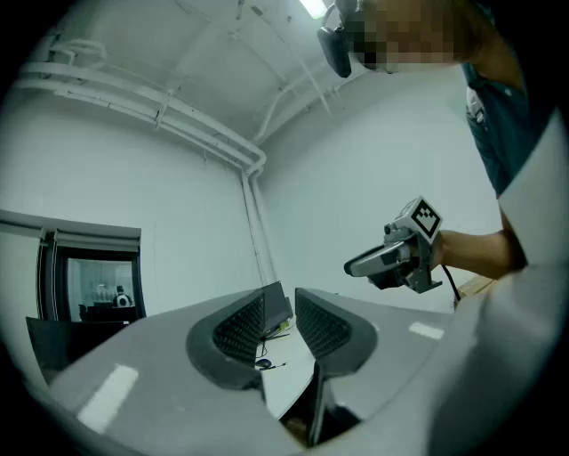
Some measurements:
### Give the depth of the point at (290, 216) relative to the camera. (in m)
1.63

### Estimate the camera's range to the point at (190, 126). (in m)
0.96

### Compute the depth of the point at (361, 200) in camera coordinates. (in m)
1.26

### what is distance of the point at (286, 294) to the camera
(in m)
1.53

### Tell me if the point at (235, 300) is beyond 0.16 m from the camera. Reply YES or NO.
NO

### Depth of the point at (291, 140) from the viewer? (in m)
1.77

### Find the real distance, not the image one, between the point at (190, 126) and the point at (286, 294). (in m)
2.12

